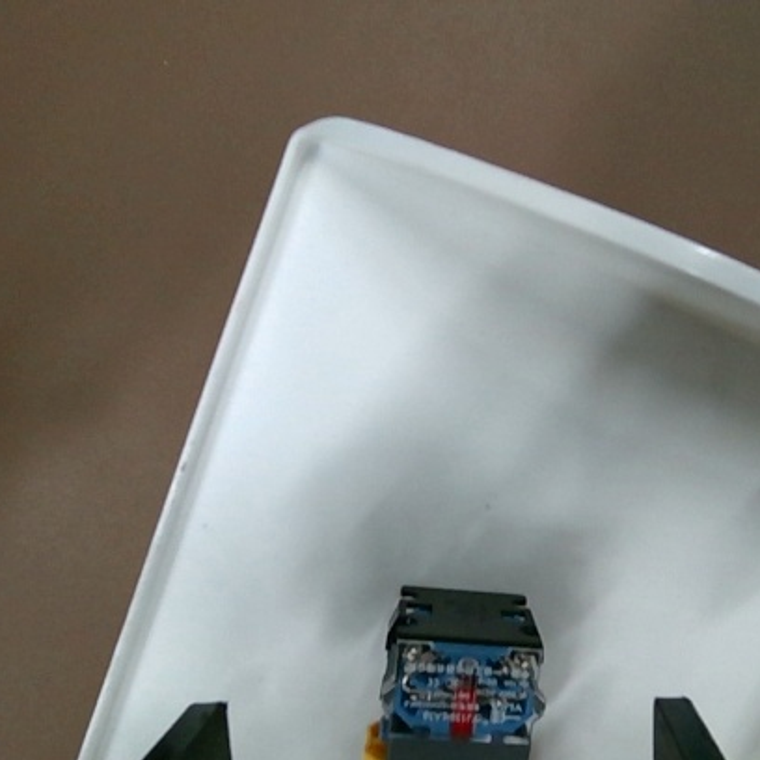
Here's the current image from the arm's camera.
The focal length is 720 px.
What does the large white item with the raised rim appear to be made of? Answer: It appears to be made of smooth plastic.
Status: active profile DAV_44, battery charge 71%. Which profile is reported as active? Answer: DAV_44
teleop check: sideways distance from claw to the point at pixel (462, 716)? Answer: From here, 5 millimeters to the right.
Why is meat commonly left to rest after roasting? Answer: Resting helps the meat retain its juices when it is carved.
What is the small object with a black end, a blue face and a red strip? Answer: An electrical component, possibly a relay
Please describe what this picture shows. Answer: A white tray with a raised rim rests on a brown surface, holding a small black and blue electrical component near the bottom of the view, between two dark gripper tips.
